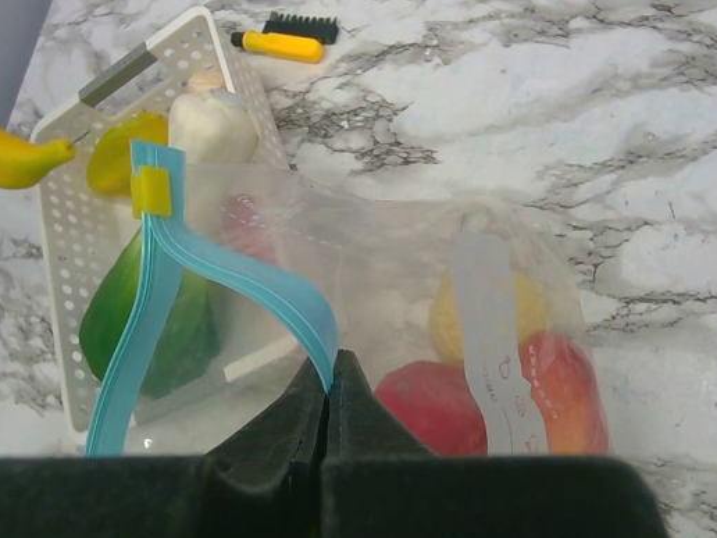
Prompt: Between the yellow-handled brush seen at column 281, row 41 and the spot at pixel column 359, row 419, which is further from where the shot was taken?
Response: The yellow-handled brush seen at column 281, row 41

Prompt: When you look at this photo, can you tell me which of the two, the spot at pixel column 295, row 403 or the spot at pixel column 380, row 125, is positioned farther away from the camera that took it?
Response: The spot at pixel column 380, row 125

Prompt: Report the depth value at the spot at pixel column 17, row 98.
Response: Approx. 65.7 centimetres

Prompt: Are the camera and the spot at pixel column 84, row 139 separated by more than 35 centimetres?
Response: Yes

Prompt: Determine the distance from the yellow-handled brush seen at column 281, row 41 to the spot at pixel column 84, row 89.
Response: Approx. 17.5 centimetres

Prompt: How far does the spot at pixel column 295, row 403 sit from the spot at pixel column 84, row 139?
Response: Approx. 49.5 centimetres

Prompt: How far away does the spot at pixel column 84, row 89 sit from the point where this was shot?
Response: Approx. 47.2 centimetres

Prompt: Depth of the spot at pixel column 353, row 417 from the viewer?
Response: Approx. 9.4 centimetres

